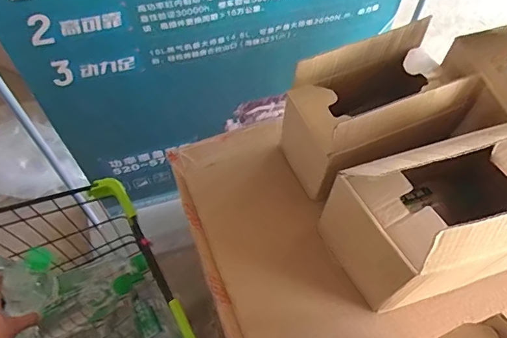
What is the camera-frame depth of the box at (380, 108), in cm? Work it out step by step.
Edges: (294, 173), (478, 79)
Physical size across the line of sight ≈ 26.6 cm
Size in pixels = √((478 - 294)² + (173 - 79)²) = 207 px
Focal length ≈ 450 px
Distance = focal length × physical size / size in pixels = 450 × 26.6 / 207 = 57.8 cm
